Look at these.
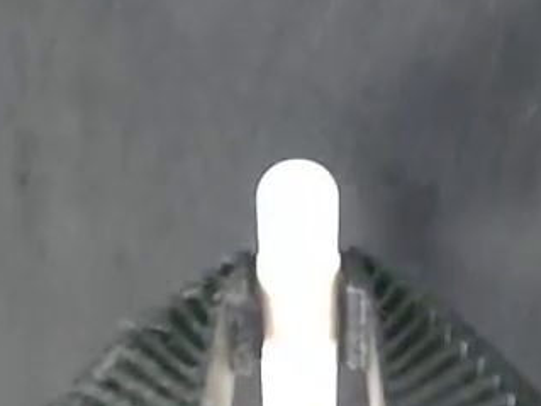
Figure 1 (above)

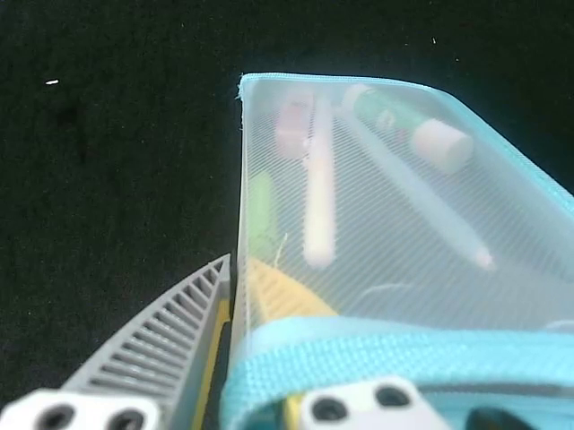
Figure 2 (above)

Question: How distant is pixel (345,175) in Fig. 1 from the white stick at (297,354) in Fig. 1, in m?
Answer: around 0.034 meters

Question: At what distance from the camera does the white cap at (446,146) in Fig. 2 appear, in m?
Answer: around 0.224 meters

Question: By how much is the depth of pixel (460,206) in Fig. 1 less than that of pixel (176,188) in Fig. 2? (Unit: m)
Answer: 0.113 meters

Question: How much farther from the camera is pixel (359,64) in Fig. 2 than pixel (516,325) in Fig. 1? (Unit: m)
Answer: 0.113 meters

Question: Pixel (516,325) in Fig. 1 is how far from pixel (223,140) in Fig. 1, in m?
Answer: around 0.070 meters

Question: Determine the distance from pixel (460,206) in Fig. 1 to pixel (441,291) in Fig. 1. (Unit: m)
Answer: around 0.019 meters

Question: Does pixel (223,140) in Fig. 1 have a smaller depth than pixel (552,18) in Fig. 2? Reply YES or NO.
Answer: YES

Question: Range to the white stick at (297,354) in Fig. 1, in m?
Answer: around 0.130 meters

